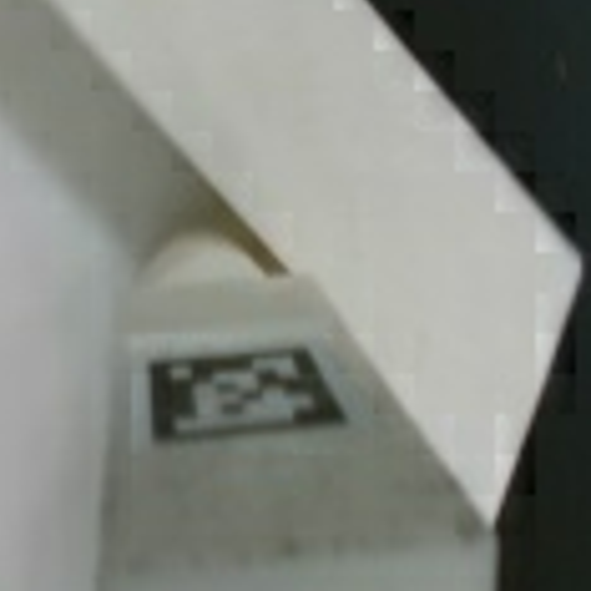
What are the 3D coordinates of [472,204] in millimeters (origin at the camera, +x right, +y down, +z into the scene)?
(29, -8, 135)

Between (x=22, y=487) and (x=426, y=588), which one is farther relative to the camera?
(x=22, y=487)

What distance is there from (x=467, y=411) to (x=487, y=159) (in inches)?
0.94

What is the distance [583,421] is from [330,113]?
0.247ft

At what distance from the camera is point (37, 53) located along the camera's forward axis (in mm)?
144

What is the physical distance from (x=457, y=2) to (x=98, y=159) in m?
0.072

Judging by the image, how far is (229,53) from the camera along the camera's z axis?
0.125m

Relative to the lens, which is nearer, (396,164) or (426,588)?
(426,588)

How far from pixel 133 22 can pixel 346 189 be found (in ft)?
0.121

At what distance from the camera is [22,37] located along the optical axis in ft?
0.469

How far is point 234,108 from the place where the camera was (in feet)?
0.412

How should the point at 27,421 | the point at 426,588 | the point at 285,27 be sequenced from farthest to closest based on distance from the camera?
the point at 27,421 > the point at 285,27 > the point at 426,588

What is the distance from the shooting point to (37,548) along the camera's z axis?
15.0 centimetres

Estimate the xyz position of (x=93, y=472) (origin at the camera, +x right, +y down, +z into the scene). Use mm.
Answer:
(-39, 19, 151)

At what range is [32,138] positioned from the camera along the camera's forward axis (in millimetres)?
145

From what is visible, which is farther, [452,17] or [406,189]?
[452,17]

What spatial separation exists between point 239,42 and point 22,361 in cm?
5.7

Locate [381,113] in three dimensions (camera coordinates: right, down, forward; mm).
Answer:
(14, -16, 130)

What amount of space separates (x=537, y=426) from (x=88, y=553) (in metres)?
0.093

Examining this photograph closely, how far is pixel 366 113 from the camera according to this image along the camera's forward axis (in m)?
0.130

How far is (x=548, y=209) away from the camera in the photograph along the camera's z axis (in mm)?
167

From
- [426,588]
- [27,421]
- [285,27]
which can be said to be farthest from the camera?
[27,421]

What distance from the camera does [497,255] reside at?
0.136m
